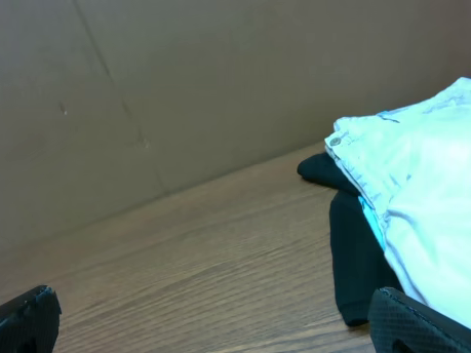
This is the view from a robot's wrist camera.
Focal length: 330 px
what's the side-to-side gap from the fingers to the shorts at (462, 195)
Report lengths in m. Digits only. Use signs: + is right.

0.230

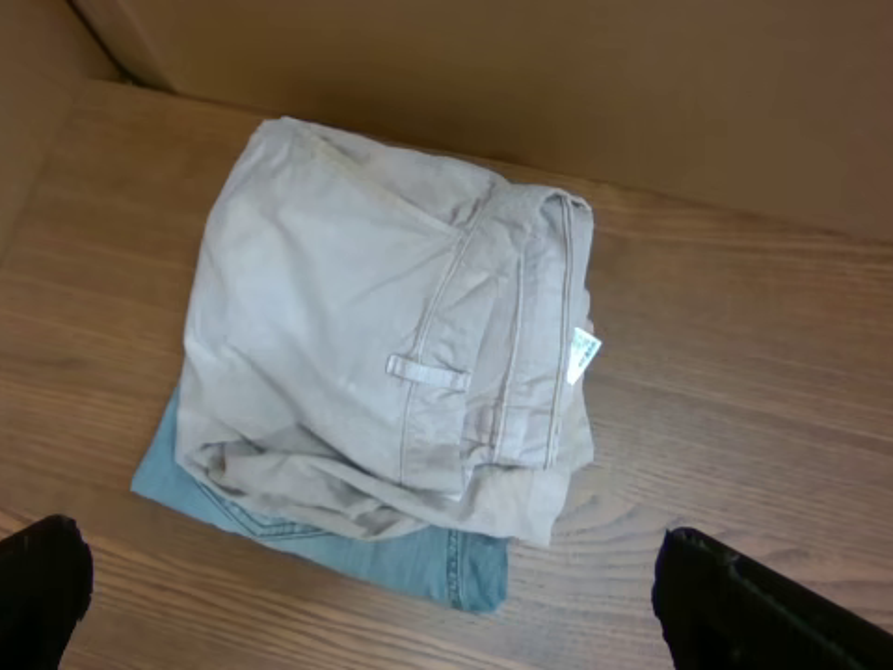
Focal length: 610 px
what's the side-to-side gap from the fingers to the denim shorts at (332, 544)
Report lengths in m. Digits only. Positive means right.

-0.027

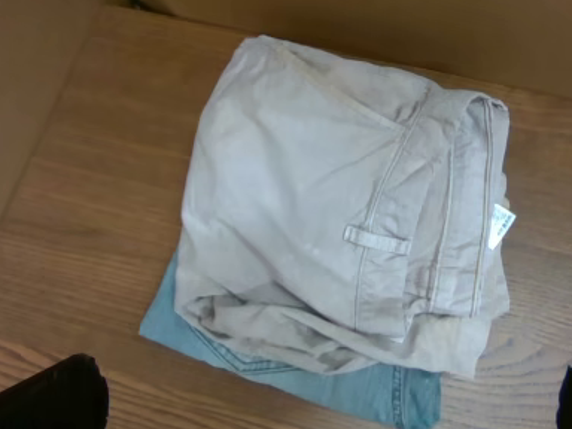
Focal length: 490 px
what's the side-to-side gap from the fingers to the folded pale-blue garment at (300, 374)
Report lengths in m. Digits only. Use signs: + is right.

-0.027

